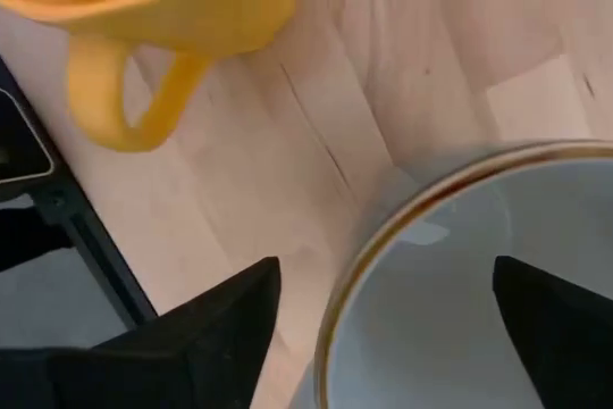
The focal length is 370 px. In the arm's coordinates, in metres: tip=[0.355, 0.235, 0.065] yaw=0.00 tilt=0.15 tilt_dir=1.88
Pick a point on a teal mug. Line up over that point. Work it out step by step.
Teal mug: pixel (451, 307)
Spot straight below the gripper: (385, 213)
Error right in the image ≈ 0.033 m
Error up in the image ≈ -0.045 m
Image right, in the arm's axes = (cos(yaw), sin(yaw)) = (cos(0.00), sin(0.00)) = (1.000, 0.000)
Image up, in the arm's axes = (-sin(yaw), cos(yaw)) = (0.000, 1.000)
Move = error right · image right + error up · image up = 0.033 · (1.000, 0.000) + (-0.045) · (0.000, 1.000) = (0.033, -0.045) m
Goal = tip + move = (0.355, 0.235) + (0.033, -0.045) = (0.388, 0.190) m
Distance to move = √(0.033² + (-0.045)²) = 0.056 m
Lined up before the move (within 0.02 m)? 0.056 ≥ 0.02, so no
